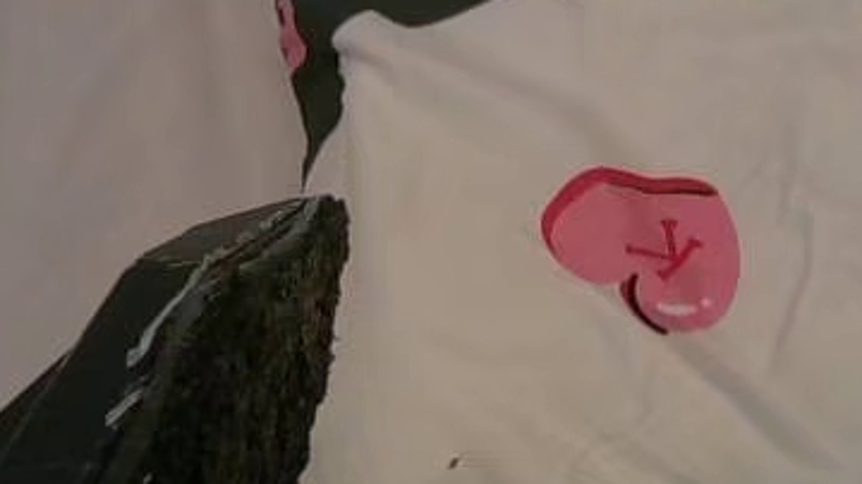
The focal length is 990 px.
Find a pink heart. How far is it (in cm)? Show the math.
Position in the image: (647, 250)
Edges: (570, 183), (734, 291)
Size in the image = √((734 - 570)² + (291 - 183)²) = 196 px
Physical size ≈ 7.2 cm
Depth = focal length · physical size / size in the image = 990 · 7.2 / 196 = 36.4 cm
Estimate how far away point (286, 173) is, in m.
0.46
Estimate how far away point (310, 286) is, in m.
0.10
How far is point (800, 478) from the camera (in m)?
0.30
